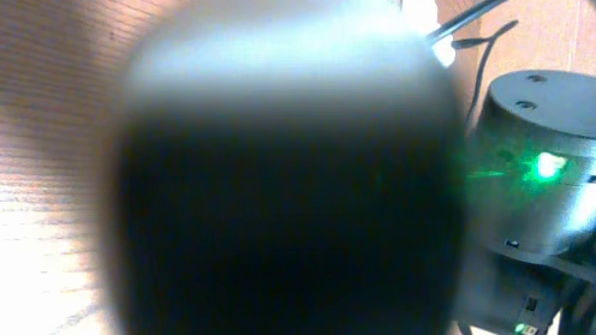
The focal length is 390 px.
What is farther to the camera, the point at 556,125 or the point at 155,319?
the point at 155,319

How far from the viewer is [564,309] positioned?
16.6 cm

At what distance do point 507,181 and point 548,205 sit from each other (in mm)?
15

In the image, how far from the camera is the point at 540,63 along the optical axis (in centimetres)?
82.0

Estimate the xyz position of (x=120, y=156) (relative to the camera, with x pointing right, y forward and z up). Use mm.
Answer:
(-103, 220, 6)

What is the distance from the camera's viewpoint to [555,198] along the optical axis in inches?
5.30

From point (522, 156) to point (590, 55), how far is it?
824 mm

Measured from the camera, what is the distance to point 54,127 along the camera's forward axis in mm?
190

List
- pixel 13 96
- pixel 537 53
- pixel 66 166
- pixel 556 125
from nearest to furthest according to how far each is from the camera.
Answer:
pixel 556 125 < pixel 13 96 < pixel 66 166 < pixel 537 53

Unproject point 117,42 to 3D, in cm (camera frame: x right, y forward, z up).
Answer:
(-10.2, 21.5, 7.0)

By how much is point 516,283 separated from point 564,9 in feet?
2.79

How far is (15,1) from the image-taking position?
17.3cm

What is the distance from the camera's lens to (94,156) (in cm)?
20.8

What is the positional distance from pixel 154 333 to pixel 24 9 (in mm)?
185

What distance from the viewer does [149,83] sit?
229 mm

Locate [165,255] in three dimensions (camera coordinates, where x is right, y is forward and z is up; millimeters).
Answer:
(-77, 221, -51)

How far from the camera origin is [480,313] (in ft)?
0.59

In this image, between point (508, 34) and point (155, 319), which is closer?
point (155, 319)

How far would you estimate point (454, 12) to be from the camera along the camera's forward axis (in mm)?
733

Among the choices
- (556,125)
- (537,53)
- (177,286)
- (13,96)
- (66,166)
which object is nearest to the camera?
(556,125)

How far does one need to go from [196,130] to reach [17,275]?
117mm

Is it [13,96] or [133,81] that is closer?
[13,96]

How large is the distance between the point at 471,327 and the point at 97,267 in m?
0.20
